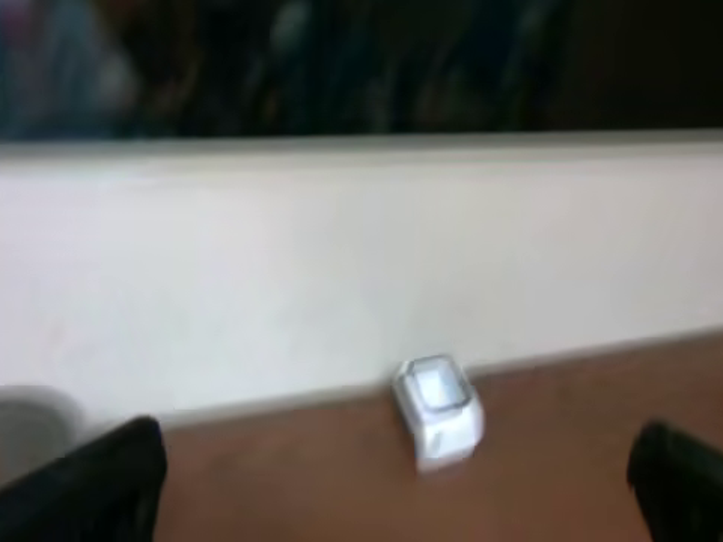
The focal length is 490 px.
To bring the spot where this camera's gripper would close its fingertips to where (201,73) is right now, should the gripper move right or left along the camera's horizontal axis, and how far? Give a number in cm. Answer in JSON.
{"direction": "left", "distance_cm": 17.8}

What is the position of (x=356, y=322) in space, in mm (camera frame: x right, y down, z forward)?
(-6, 74, 703)

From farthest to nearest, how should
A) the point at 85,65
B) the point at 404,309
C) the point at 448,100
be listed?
the point at 404,309 > the point at 448,100 > the point at 85,65

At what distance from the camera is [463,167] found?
0.636 meters

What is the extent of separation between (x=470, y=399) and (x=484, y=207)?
0.268 m

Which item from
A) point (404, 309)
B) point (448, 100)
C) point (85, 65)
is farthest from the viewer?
point (404, 309)

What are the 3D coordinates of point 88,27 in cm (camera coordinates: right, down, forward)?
(-26.9, -24.1, 49.7)

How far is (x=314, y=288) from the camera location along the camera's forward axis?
66.1cm

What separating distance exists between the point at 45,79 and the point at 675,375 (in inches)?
39.24

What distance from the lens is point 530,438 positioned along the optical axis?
2.268 feet

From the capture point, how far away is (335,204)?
61.6 centimetres

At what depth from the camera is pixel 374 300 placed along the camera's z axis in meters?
0.694

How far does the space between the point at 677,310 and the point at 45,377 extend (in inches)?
39.77

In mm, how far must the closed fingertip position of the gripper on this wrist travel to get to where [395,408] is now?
671

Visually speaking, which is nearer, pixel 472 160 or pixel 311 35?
pixel 311 35

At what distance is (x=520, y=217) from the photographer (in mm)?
692

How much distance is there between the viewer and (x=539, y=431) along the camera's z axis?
2.317 ft

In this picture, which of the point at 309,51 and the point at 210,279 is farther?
the point at 210,279

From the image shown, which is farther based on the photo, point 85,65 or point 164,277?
point 164,277

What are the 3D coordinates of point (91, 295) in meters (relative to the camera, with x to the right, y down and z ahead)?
(-0.317, 0.029, 0.594)

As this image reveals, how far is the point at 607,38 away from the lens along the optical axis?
2.082 feet

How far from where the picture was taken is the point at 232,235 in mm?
603

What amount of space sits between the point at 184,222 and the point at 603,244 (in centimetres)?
61.4

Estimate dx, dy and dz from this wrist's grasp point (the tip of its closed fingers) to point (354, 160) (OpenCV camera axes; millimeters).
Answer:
(-13, -169, 503)

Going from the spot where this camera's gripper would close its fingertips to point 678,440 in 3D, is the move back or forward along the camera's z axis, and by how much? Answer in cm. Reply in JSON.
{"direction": "back", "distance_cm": 1.7}

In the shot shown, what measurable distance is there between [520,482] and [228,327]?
0.435 meters
